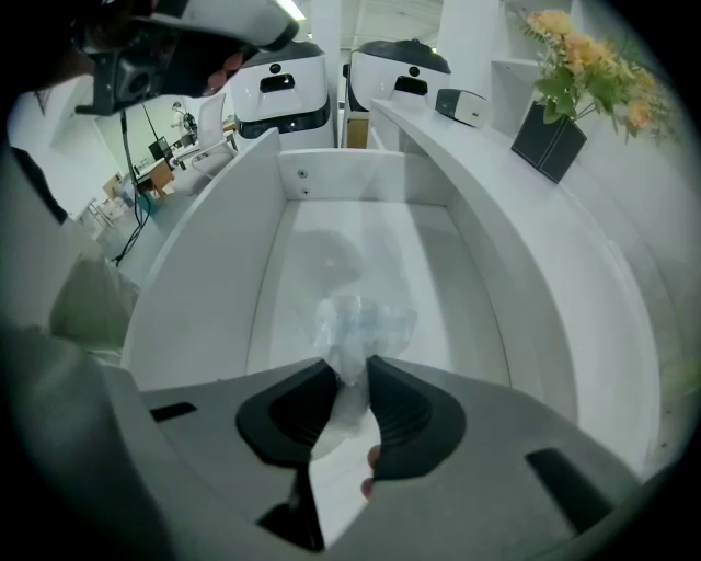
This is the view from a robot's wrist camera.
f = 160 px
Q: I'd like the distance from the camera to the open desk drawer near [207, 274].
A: 9.7 centimeters.
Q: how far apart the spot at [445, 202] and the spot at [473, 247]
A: 10.9 centimeters.
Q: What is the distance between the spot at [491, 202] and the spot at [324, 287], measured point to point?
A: 16.4 centimeters.
